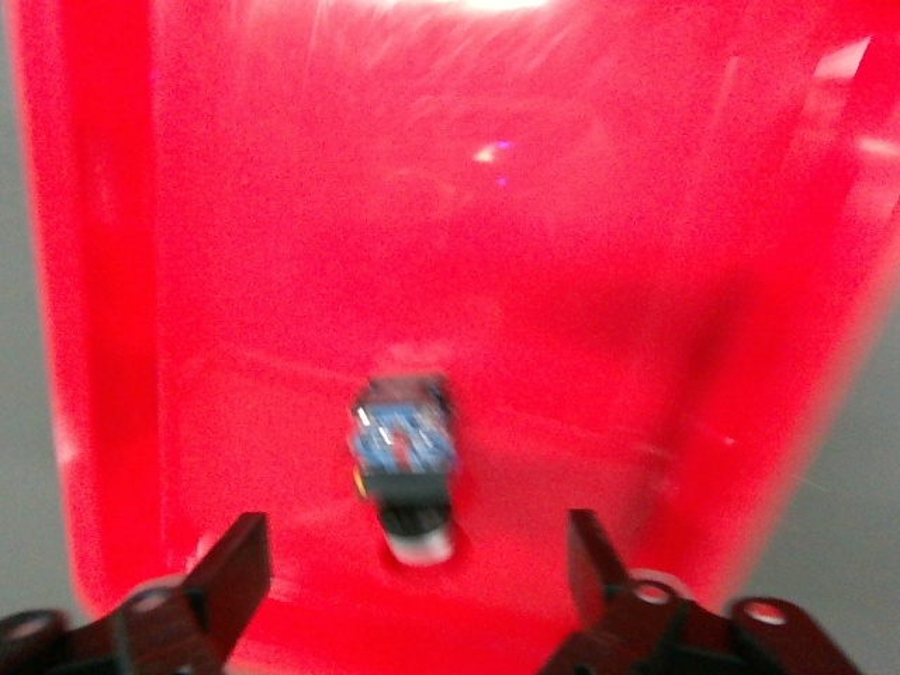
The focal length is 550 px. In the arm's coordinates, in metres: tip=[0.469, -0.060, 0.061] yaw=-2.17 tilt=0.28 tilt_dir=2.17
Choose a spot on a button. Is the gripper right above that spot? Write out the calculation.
Button: at (402, 452)
Where the gripper would land: (437, 476)
Offset right in the image ≈ -0.012 m
Offset up in the image ≈ 0.010 m
Image right, in the arm's axes = (cos(yaw), sin(yaw)) = (cos(-2.17), sin(-2.17)) = (-0.564, -0.826)
Image up, in the arm's axes = (-sin(yaw), cos(yaw)) = (0.826, -0.564)
Move = offset right · image right + offset up · image up = -0.012 · (-0.564, -0.826) + 0.010 · (0.826, -0.564) = (0.015, 0.004) m
New position = tip + move = (0.469, -0.060) + (0.015, 0.004) = (0.484, -0.056) m
Length of the move = √(0.015² + 0.004²) = 0.016 m
Lined up (within 0.02 m)? 0.016 < 0.02, so yes
